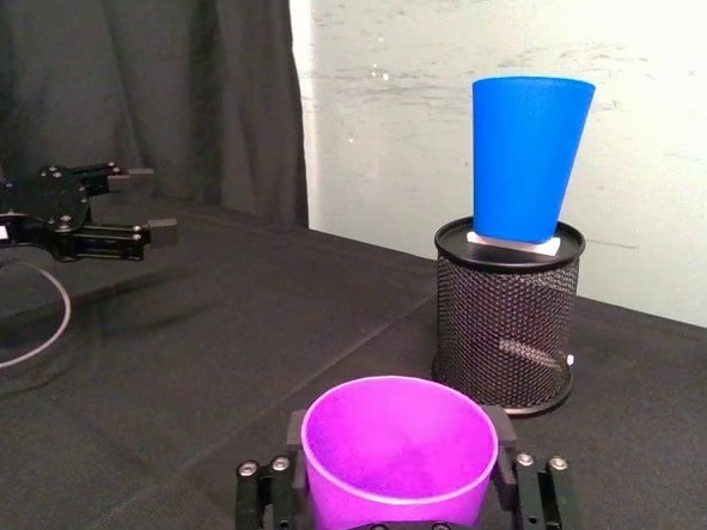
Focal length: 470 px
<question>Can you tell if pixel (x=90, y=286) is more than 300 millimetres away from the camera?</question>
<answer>yes</answer>
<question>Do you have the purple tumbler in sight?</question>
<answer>yes</answer>
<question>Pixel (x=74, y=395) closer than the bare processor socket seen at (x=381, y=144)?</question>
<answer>not in view</answer>
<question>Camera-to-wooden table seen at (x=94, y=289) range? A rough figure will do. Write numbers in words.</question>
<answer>not found</answer>
